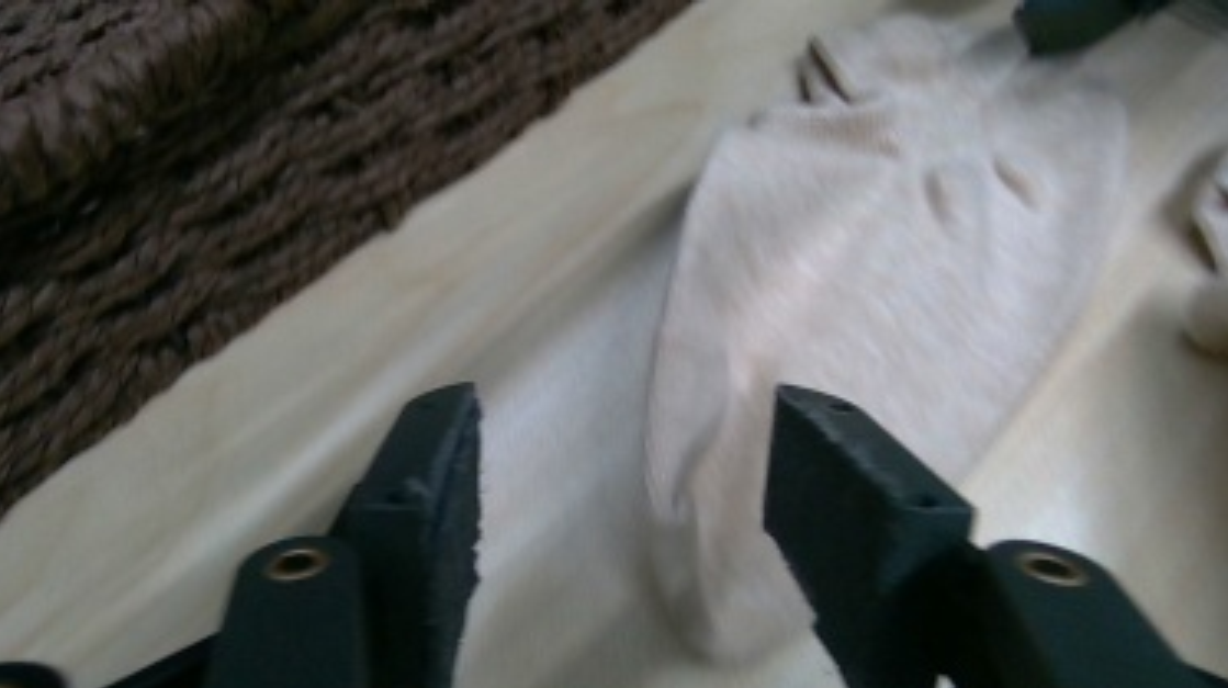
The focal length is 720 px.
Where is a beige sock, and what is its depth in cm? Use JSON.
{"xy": [900, 215], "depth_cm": 16.5}
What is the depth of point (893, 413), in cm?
14.3
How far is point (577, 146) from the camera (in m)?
0.17
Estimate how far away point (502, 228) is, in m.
0.16
